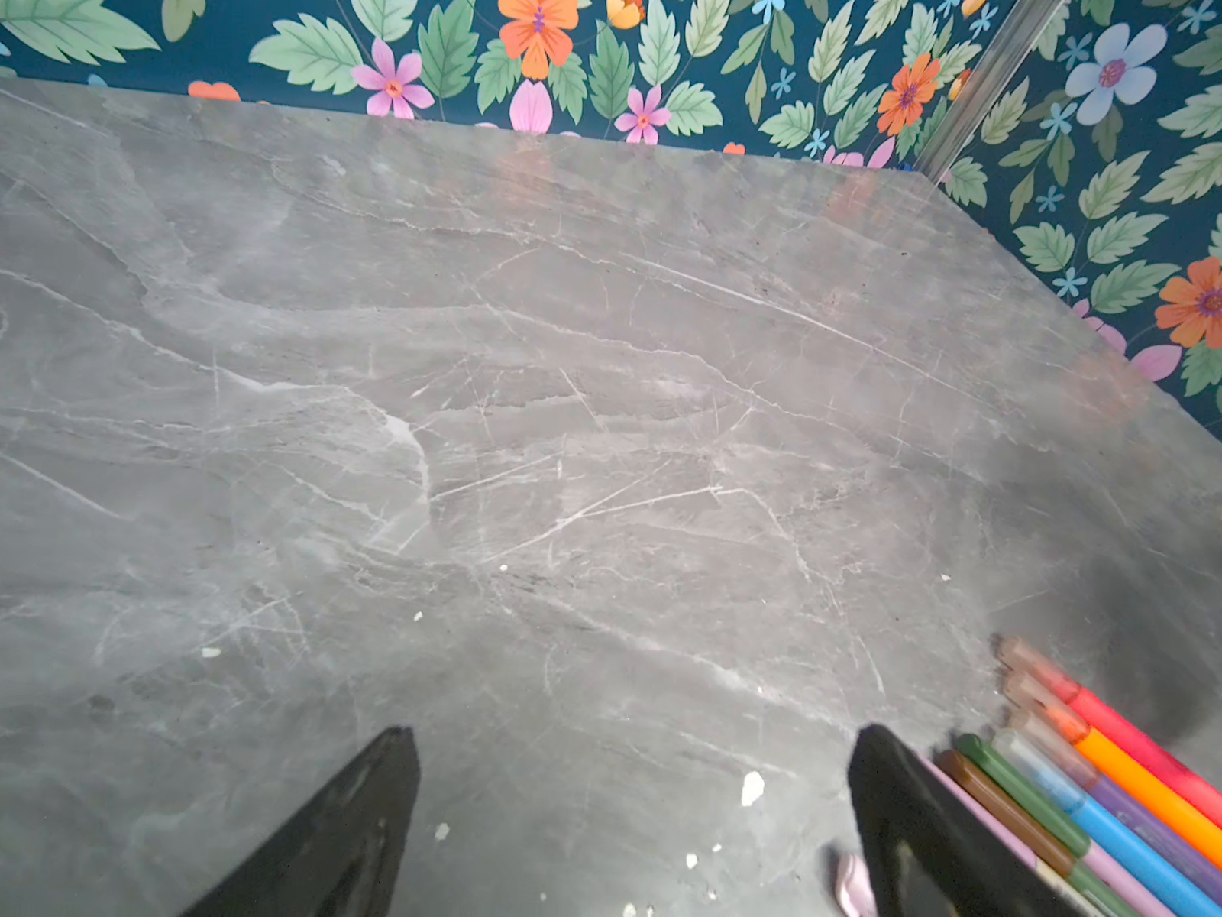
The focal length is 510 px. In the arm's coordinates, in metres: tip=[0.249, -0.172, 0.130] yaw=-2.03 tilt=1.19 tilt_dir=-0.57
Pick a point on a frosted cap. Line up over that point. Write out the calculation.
Frosted cap: at (1017, 654)
Where the gripper would land: (546, 847)
Gap right in the image ~ 0.250 m
Gap up in the image ~ 0.085 m
Image right, in the arm's axes = (cos(yaw), sin(yaw)) = (cos(-2.03), sin(-2.03)) = (-0.443, -0.896)
Image up, in the arm's axes = (-sin(yaw), cos(yaw)) = (0.896, -0.443)
Move = gap right * image right + gap up * image up = 0.250 * (-0.443, -0.896) + 0.085 * (0.896, -0.443) = (-0.035, -0.262) m
Goal = tip + move = (0.249, -0.172) + (-0.035, -0.262) = (0.214, -0.434) m
Length of the move = sqrt((-0.035)**2 + (-0.262)**2) = 0.264 m
Lined up before moving (within 0.02 m)? 0.264 >= 0.02, so no
